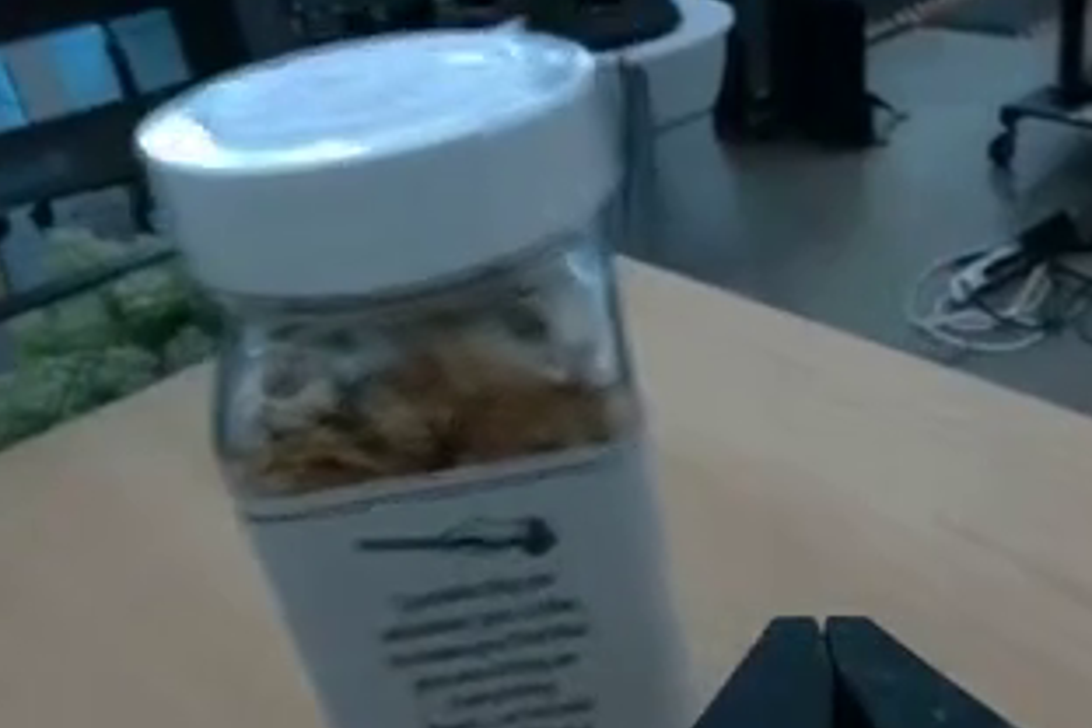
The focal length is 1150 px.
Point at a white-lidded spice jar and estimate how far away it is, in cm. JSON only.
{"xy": [383, 176], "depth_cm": 10.0}
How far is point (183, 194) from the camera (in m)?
0.105
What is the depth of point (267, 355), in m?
0.111
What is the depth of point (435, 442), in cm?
11.2
